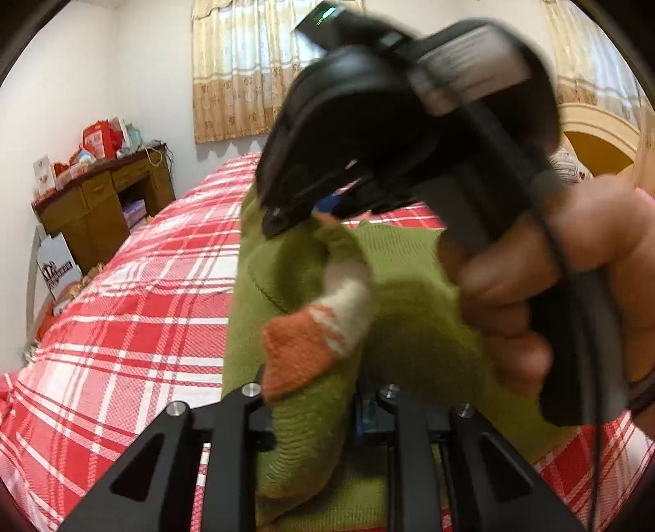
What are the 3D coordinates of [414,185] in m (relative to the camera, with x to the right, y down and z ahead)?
(0.035, -0.033, 0.082)

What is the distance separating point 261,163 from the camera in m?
0.094

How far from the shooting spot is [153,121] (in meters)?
1.538

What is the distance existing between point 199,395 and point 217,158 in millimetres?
2204

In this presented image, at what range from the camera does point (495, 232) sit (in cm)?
6.2

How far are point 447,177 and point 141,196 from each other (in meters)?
2.196

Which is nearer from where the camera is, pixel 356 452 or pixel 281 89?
pixel 356 452

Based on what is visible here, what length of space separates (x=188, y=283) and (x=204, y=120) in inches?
80.52

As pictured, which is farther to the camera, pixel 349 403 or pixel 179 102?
pixel 179 102

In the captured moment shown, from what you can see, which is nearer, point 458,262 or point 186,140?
point 458,262

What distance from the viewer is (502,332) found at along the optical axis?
66mm

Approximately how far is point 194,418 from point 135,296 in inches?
8.73

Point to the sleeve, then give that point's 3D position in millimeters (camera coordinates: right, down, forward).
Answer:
(303,430), at (-5, 48, 67)

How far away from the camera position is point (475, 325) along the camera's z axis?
0.076 m

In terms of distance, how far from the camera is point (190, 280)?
9.72 inches

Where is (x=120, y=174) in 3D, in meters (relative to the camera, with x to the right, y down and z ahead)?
(-1.320, -0.678, 1.154)

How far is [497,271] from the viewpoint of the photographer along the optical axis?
6.0 centimetres

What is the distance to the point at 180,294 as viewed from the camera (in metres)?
0.229
